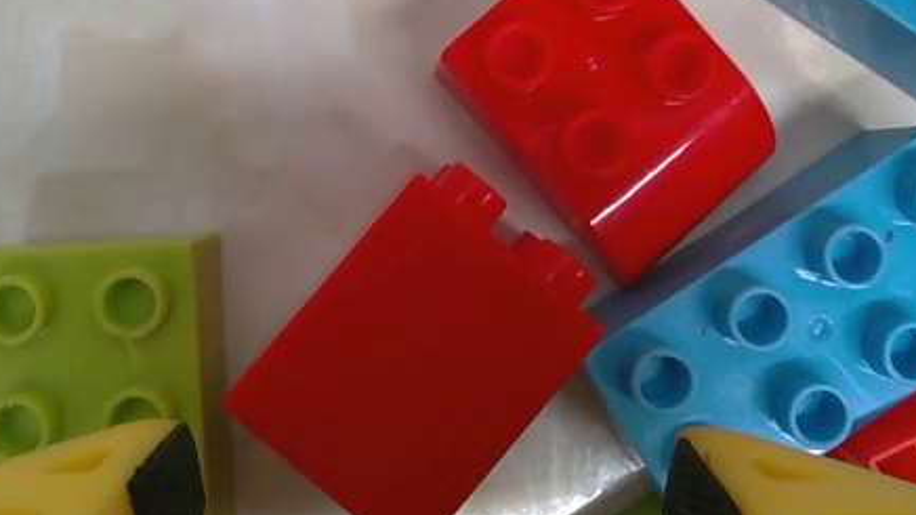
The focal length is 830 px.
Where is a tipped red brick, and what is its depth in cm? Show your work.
Location: (408, 387)
Edge pixels: (316, 482), (529, 233)
Size in pixels = √((529 - 316)² + (482 - 233)²) = 328 px
Actual size ≈ 4.2 cm
Depth = focal length · actual size / size in pixels = 830 · 4.2 / 328 = 10.6 cm
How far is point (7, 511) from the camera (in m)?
0.071
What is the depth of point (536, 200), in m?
0.135
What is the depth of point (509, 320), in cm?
10.4
